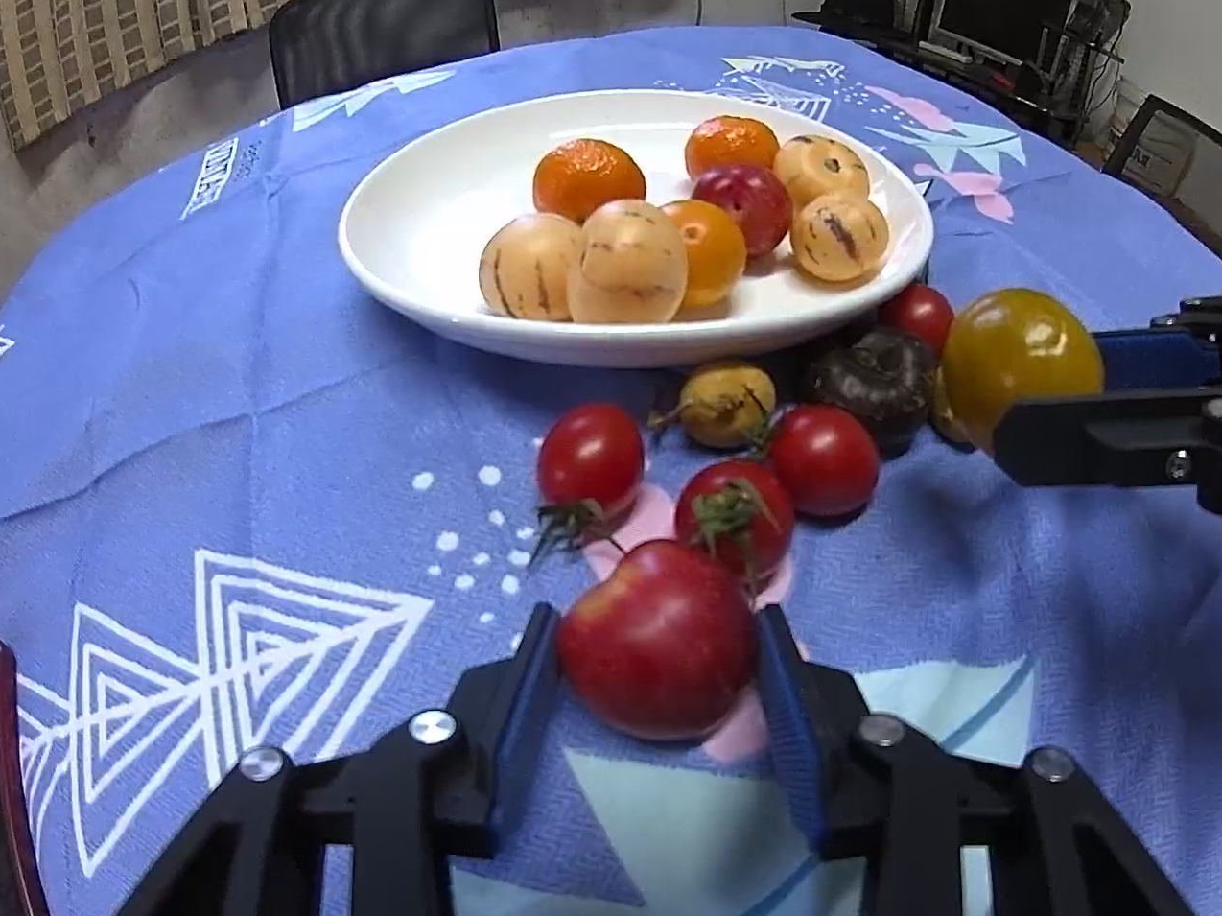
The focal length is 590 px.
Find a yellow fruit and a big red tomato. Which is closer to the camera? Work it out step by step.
Yellow fruit: at (726, 403), depth ≈ 15.6 cm
Big red tomato: at (655, 638), depth ≈ 10.2 cm
Depths: 10.2 < 15.6
Answer: big red tomato
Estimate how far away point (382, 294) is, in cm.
16.5
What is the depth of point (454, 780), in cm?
7.0
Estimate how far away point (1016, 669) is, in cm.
12.4
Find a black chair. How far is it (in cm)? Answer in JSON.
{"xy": [382, 40], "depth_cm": 77.3}
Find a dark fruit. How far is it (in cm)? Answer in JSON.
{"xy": [871, 381], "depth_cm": 16.6}
